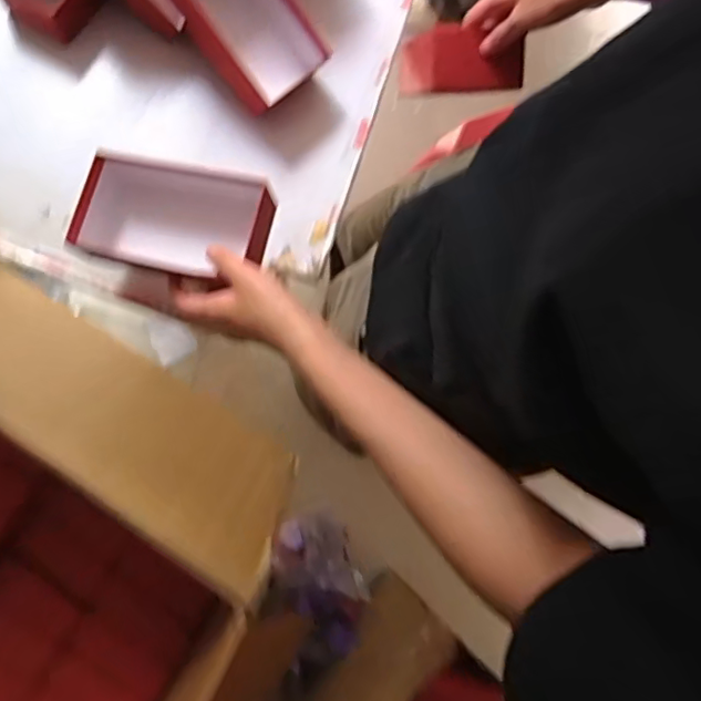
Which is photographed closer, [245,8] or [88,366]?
[245,8]

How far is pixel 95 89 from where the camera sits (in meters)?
0.610

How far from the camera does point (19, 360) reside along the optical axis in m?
0.853

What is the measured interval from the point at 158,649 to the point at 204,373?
0.474 m

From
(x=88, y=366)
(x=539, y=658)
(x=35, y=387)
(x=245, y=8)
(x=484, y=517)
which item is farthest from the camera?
(x=88, y=366)

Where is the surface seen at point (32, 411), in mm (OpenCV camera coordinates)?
(-406, 75, 787)

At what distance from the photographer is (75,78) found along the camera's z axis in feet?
1.988

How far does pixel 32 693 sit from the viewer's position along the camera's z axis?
97.1 cm

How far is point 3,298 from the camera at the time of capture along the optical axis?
3.004 ft

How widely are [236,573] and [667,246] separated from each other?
58.9 cm

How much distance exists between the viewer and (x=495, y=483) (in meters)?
0.407

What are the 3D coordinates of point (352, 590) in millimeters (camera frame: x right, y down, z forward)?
(-11, 366, 1124)

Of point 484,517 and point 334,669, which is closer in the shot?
point 484,517

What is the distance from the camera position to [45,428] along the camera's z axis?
775mm

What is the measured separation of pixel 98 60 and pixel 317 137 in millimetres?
250

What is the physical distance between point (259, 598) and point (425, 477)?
1.406 ft

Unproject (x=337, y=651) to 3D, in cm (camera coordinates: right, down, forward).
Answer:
(-3.7, 46.5, 114.8)

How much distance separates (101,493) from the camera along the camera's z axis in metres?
0.744

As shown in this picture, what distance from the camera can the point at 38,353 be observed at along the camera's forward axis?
88.9 cm

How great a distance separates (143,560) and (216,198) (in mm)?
717

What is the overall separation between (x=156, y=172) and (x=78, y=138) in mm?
162

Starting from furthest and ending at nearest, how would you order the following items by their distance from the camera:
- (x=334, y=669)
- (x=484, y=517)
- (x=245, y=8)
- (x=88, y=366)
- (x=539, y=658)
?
(x=334, y=669), (x=88, y=366), (x=245, y=8), (x=484, y=517), (x=539, y=658)

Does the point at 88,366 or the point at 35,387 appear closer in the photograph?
the point at 35,387
